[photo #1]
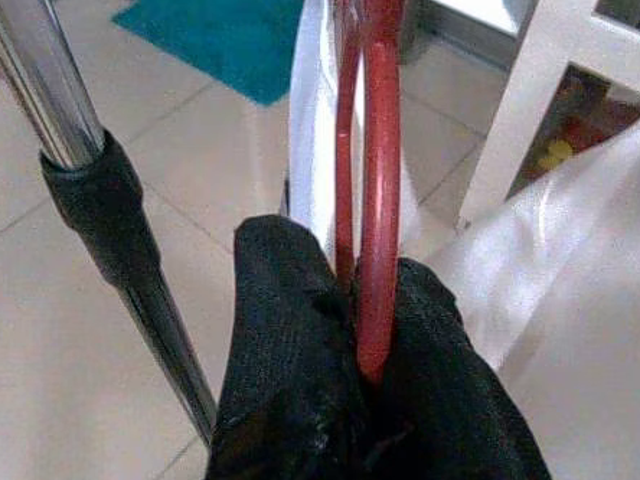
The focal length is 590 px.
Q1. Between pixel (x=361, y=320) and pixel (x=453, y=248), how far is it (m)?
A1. The distance separating pixel (x=453, y=248) and pixel (x=361, y=320) is roughly 0.246m.

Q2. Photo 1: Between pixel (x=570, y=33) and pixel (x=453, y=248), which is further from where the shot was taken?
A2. For pixel (x=453, y=248) versus pixel (x=570, y=33), the deeper object is pixel (x=570, y=33).

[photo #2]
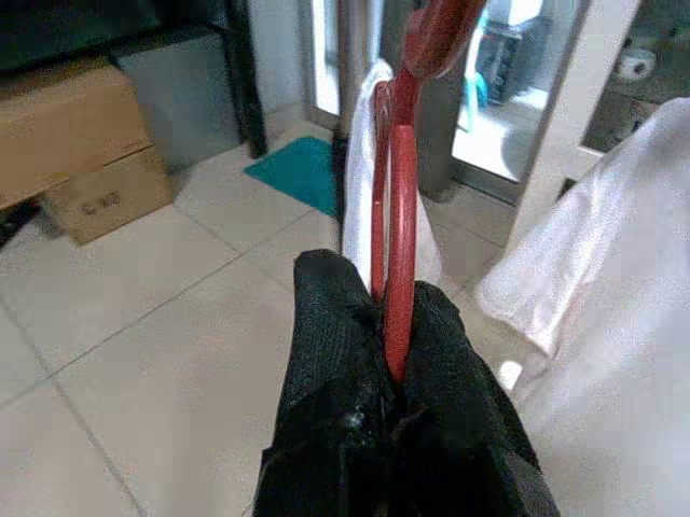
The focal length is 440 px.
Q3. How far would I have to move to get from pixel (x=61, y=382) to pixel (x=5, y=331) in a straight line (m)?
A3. The Euclidean distance from pixel (x=61, y=382) to pixel (x=5, y=331) measures 0.243m.

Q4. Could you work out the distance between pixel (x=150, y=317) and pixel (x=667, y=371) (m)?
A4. Measured in 3D, the distance from pixel (x=150, y=317) to pixel (x=667, y=371) is 1.069m.

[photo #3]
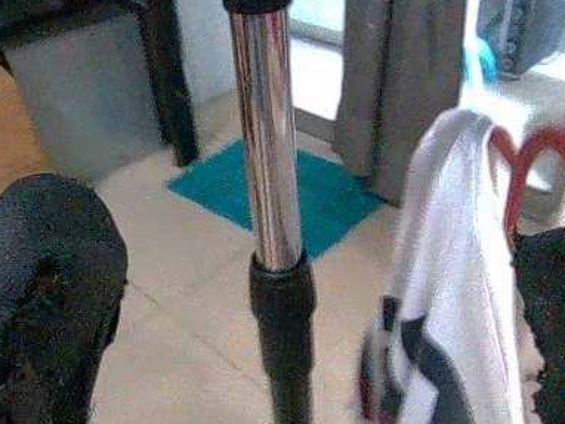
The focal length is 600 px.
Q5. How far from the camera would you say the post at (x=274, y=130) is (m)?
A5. Relative to the camera, the post at (x=274, y=130) sits at a depth of 0.242m.

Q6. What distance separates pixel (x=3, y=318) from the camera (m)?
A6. Pixel (x=3, y=318) has a depth from the camera of 0.070m.

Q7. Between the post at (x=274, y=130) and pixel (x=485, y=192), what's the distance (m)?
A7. The segment joining the post at (x=274, y=130) and pixel (x=485, y=192) has a length of 0.091m.

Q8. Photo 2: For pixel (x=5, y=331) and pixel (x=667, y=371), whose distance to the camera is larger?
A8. Of pixel (x=5, y=331) and pixel (x=667, y=371), the more remote from the camera is pixel (x=5, y=331).

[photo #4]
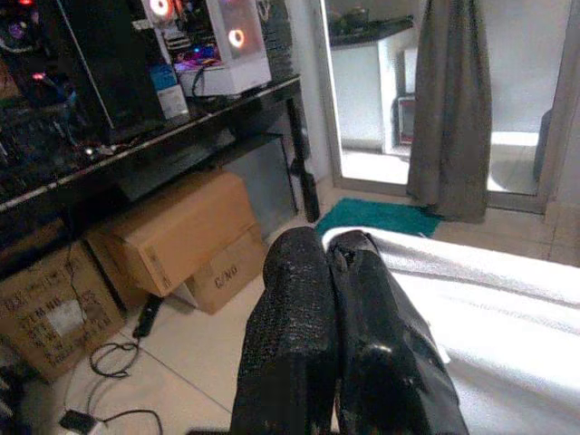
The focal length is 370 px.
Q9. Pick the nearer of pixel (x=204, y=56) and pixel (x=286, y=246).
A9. When pixel (x=204, y=56) and pixel (x=286, y=246) are compared by distance to the camera, the closer is pixel (x=286, y=246).

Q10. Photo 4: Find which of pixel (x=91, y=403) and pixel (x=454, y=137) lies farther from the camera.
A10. In terms of distance to the camera, between pixel (x=91, y=403) and pixel (x=454, y=137) the larger belongs to pixel (x=454, y=137).

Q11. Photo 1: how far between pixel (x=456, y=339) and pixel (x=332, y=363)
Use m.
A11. A straight line from pixel (x=456, y=339) to pixel (x=332, y=363) would be 0.015m long.

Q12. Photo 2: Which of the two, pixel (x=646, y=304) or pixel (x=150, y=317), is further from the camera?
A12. Of pixel (x=646, y=304) and pixel (x=150, y=317), the one sitting further away is pixel (x=150, y=317).

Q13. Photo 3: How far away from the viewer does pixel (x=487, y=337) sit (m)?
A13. The picture puts pixel (x=487, y=337) at a depth of 0.245m.

